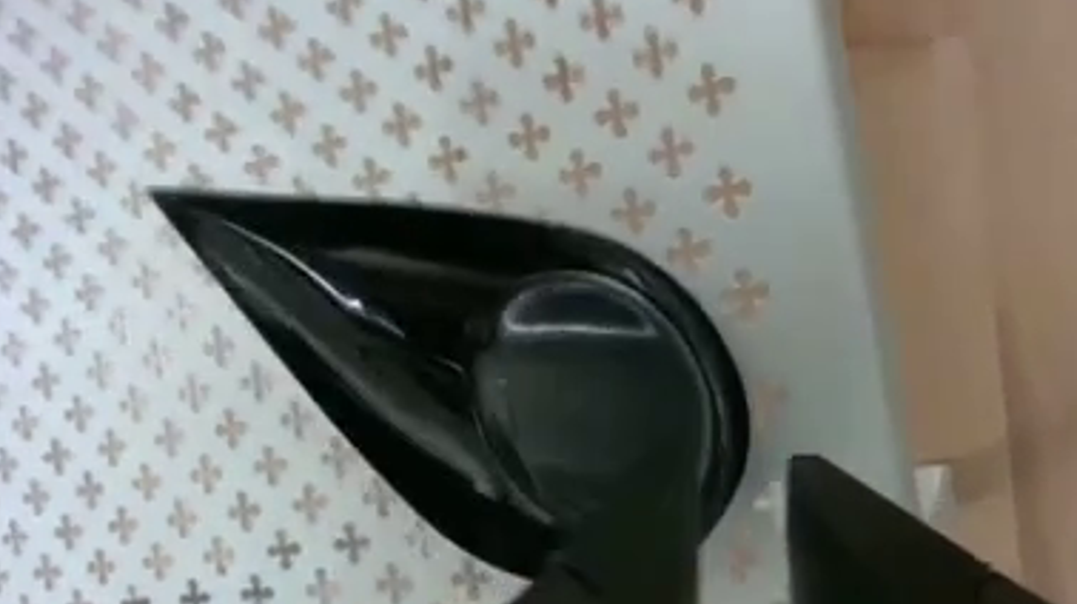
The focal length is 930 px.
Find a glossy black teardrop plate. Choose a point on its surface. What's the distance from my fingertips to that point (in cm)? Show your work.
Where the fingertips would meet: pixel (748, 492), depth ≈ 11.0 cm
Glossy black teardrop plate: pixel (505, 354), depth ≈ 14.1 cm
Forward = object depth - fingertip depth = 14.1 - 11.0 = 3.1 cm
Right of the fingertips ≈ -3.4 cm
Down from the fingertips ≈ -1.5 cm
Distance = √(forward² + right² + down²) = √(3.1² + (-3.4)² + (-1.5)²) = 4.8 cm
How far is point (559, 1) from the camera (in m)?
0.155
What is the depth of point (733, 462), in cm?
14.3
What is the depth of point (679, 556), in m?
0.078
